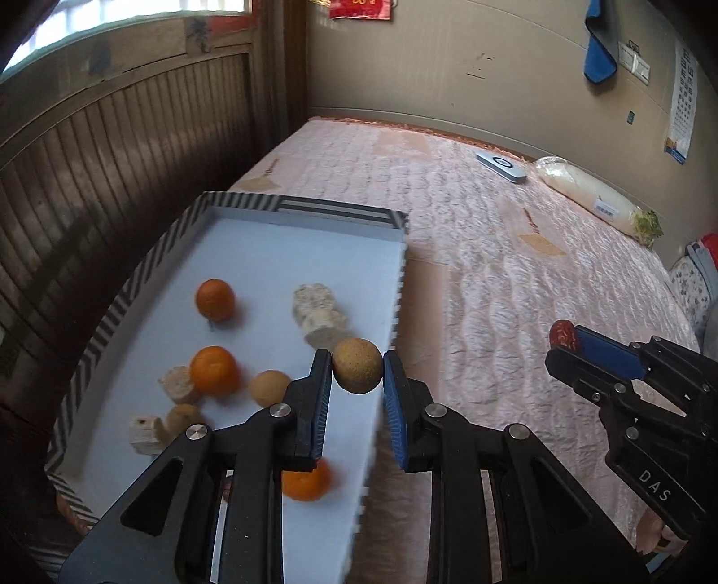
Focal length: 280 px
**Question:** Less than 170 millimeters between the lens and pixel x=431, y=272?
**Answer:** nope

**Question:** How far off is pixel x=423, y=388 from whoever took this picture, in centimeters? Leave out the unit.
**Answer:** 9.3

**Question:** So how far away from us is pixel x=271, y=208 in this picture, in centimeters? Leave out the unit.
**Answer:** 26.4

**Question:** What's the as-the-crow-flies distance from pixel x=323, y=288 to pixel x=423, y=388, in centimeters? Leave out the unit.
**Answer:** 12.5

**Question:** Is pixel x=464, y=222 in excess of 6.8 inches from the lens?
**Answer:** yep

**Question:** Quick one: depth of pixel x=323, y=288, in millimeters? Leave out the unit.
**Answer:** 202

